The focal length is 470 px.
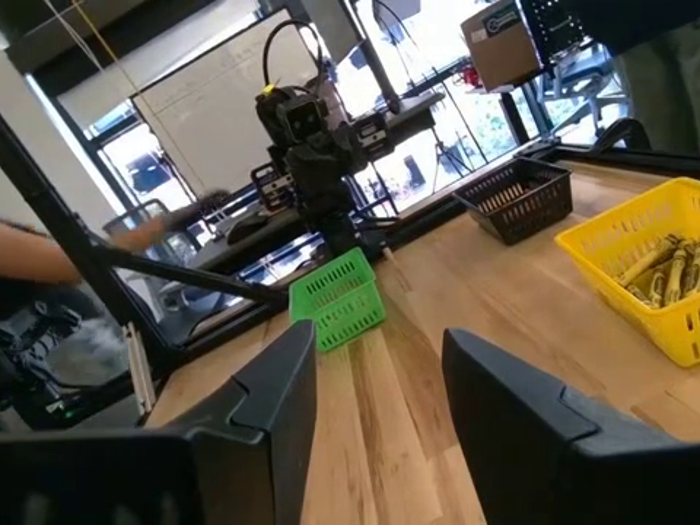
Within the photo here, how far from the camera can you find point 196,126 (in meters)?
3.182

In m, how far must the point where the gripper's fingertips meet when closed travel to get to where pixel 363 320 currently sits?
0.456

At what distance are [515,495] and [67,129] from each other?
413.5 cm

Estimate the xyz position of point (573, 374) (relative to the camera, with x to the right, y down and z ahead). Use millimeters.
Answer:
(163, 81, 344)

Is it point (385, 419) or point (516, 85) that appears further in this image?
point (516, 85)

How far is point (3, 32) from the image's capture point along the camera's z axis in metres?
3.369

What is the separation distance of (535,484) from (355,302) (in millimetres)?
486

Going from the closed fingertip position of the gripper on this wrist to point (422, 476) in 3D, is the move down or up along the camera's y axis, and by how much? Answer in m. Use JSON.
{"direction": "down", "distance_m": 0.131}

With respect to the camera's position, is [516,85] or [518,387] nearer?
[518,387]

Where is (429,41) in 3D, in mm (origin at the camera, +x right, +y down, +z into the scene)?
(565, -1577, 3372)

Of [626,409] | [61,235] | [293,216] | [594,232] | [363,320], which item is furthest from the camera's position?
[293,216]

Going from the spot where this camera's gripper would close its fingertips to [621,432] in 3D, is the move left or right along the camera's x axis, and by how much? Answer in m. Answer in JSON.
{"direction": "right", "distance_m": 0.026}

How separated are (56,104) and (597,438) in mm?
4252

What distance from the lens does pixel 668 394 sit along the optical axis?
0.289 meters

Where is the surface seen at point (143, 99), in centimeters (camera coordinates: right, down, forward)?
(-138.4, -108.9, 314.8)

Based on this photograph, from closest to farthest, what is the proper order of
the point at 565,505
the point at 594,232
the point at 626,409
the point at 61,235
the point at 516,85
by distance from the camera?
the point at 565,505
the point at 626,409
the point at 594,232
the point at 61,235
the point at 516,85

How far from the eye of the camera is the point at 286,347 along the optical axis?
0.288ft

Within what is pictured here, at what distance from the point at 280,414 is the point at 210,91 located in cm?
338.8

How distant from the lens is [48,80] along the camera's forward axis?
3453 mm

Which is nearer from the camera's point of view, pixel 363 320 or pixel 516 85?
pixel 363 320

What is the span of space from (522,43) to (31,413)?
236.5 cm

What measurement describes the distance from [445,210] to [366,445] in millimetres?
469

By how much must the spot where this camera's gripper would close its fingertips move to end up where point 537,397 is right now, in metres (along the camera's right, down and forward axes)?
(0.018, 0.002, -0.038)

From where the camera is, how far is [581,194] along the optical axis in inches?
23.66

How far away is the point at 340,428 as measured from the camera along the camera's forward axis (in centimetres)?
42.7

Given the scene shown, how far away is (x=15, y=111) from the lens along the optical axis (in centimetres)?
323.0

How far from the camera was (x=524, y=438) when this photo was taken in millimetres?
70
